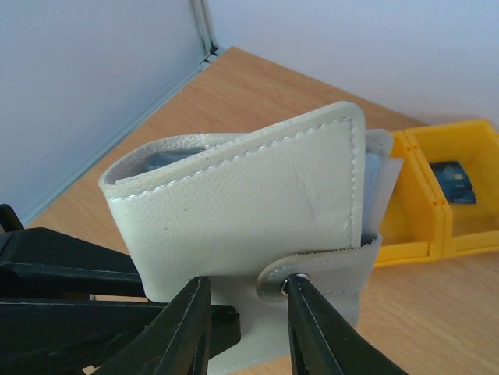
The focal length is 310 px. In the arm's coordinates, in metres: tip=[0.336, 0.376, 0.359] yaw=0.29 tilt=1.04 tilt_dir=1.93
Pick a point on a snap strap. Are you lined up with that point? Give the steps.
Snap strap: at (327, 266)
Where the gripper would land if lowered straight down: (249, 295)
Gap right in the image ≈ 0.025 m
Gap up in the image ≈ 0.007 m
Image right, in the arm's axes = (cos(yaw), sin(yaw)) = (cos(0.29), sin(0.29)) = (0.958, 0.286)
Image up, in the arm's axes = (-sin(yaw), cos(yaw)) = (-0.286, 0.958)
Move = gap right × image right + gap up × image up = 0.025 × (0.958, 0.286) + 0.007 × (-0.286, 0.958) = (0.022, 0.014) m
New position = tip + move = (0.336, 0.376) + (0.022, 0.014) = (0.358, 0.390) m
Distance to move = √(0.022² + 0.014²) = 0.026 m
Lined up (within 0.02 m)? 0.026 ≥ 0.02, so no
